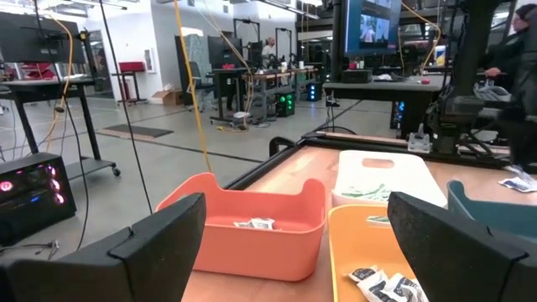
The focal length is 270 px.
hand move to the orange tray located at (271, 254): Left 1.0 centimeters, then down 14.9 centimeters, then forward 14.4 centimeters.
